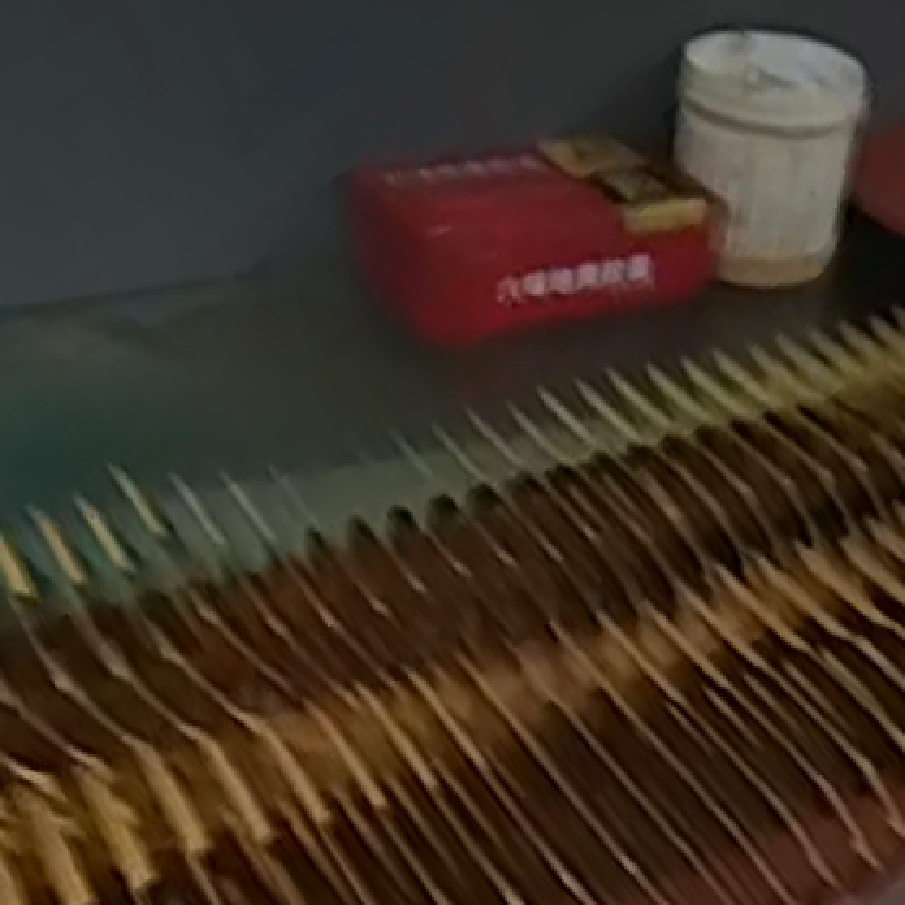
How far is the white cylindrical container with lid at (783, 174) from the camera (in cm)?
87.6
